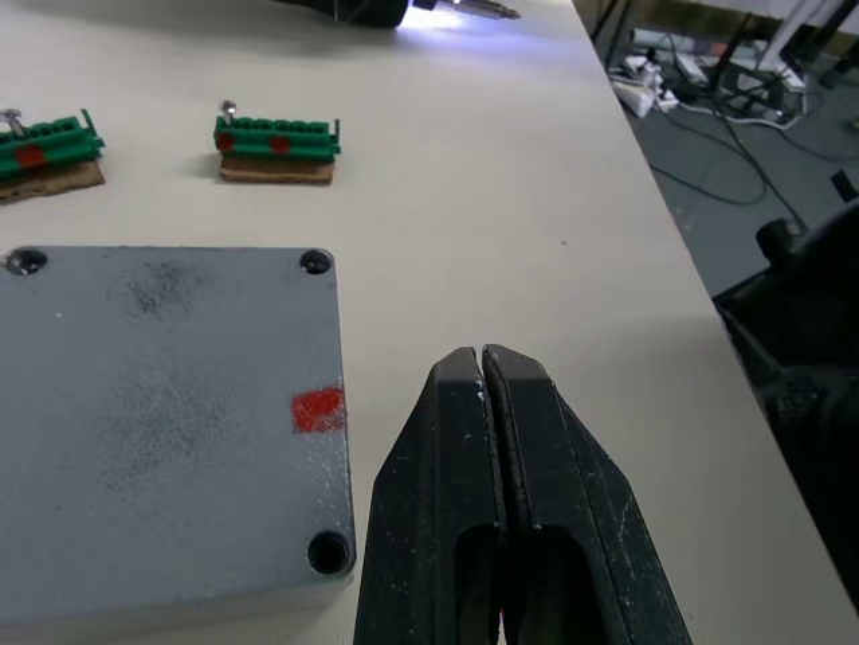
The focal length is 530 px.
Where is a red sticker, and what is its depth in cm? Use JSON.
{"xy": [320, 409], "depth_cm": 10.9}
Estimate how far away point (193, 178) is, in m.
0.21
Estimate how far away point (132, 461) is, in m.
0.10
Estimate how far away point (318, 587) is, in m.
0.09
